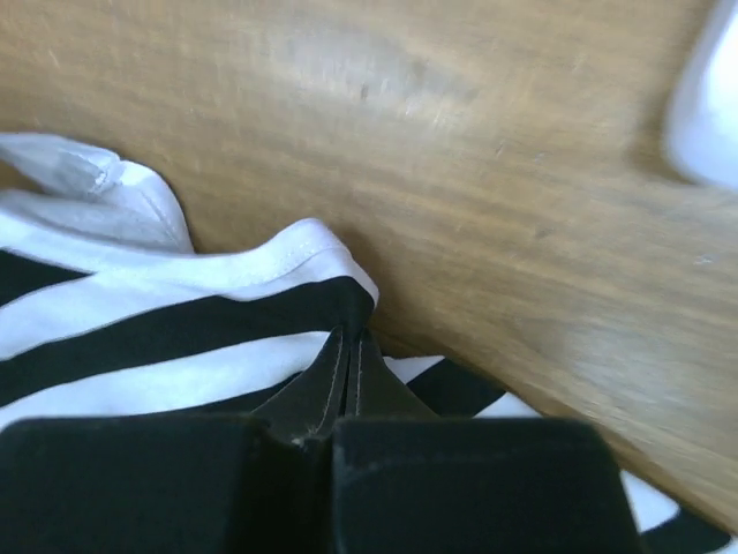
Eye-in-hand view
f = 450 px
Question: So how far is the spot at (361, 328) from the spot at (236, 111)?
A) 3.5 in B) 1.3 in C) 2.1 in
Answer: A)

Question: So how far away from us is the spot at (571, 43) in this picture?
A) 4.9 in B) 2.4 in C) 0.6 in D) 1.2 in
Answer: A)

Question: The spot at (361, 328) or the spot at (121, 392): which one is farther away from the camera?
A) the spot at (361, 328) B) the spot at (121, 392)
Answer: B)

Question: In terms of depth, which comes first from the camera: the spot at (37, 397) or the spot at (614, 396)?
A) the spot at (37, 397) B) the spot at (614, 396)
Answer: B)

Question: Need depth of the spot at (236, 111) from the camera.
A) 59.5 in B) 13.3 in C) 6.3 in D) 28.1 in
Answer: C)

